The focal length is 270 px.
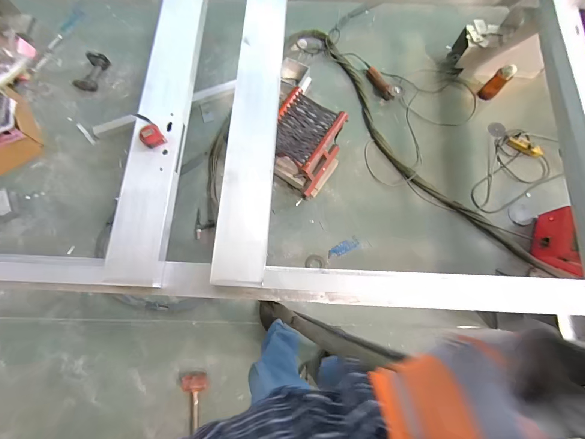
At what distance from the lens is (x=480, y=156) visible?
4.952 ft

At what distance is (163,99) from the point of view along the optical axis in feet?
3.06

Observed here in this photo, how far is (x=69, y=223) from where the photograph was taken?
1.39m

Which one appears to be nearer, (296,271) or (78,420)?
(296,271)

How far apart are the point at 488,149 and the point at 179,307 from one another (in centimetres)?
180.8

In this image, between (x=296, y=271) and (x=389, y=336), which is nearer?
(x=296, y=271)

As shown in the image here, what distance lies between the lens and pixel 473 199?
1446 mm

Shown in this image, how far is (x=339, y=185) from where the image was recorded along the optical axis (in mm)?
1411

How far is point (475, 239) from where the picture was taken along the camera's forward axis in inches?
54.42

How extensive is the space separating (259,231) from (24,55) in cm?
194.7

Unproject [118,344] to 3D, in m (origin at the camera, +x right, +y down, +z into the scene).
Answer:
(-0.793, 0.569, 1.252)

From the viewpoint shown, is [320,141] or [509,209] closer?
[320,141]

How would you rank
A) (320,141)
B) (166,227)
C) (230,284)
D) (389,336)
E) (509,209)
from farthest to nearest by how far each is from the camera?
(509,209)
(389,336)
(320,141)
(166,227)
(230,284)

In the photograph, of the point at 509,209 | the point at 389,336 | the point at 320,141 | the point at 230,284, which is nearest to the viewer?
the point at 230,284

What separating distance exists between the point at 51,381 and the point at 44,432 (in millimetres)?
185

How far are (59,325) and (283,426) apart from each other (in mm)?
1487

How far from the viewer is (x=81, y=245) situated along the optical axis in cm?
139.6

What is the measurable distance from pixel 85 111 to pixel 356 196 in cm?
160.1

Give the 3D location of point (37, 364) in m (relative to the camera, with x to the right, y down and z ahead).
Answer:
(-1.104, 0.627, 1.188)

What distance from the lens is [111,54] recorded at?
1.89 metres

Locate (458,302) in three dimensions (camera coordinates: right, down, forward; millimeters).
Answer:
(522, 261, 866)

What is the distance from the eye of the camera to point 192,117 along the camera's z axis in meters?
1.57

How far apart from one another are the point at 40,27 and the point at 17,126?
84.3 centimetres
